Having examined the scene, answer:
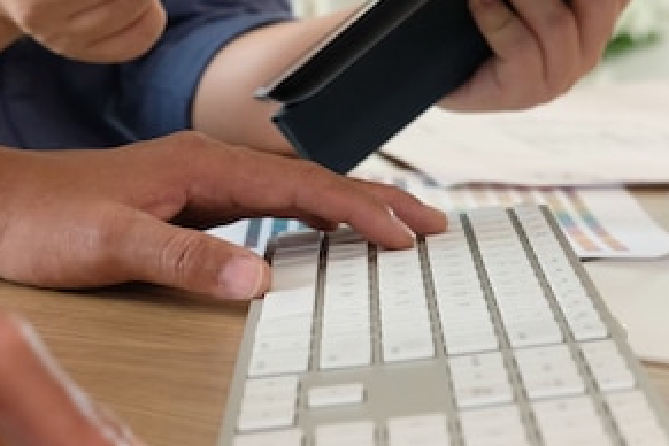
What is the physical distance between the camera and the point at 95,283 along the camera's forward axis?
0.64 metres

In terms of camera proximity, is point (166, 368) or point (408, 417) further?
point (166, 368)

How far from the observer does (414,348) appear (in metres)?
0.48

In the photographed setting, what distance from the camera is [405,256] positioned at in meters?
0.64

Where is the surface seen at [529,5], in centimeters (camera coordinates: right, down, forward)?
(11, -13, 86)

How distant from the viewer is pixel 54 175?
0.67m

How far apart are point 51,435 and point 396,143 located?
2.49ft

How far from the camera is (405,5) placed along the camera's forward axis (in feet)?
2.24

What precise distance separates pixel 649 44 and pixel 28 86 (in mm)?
4508

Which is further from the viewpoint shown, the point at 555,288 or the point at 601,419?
the point at 555,288

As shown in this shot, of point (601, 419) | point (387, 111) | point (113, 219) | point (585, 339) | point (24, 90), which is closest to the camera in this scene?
point (601, 419)

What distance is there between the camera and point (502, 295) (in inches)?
21.5

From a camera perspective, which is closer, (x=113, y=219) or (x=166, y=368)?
(x=166, y=368)

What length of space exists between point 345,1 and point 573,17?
15.5 feet

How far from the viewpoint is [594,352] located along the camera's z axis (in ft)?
1.50

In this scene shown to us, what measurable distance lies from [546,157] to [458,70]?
19cm

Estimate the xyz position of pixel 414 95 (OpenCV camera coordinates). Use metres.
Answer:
(0.04, -0.07, 0.80)

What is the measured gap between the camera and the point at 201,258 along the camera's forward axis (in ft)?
2.01

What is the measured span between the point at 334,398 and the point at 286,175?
26cm

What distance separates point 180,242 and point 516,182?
0.36 meters

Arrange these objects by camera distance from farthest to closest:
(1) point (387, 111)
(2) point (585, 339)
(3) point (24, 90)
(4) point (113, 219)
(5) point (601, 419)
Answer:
(3) point (24, 90) > (1) point (387, 111) > (4) point (113, 219) > (2) point (585, 339) > (5) point (601, 419)

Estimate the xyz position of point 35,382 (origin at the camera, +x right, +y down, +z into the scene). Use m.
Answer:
(-0.07, 0.04, 0.35)

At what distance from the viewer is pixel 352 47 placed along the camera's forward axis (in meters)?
0.70
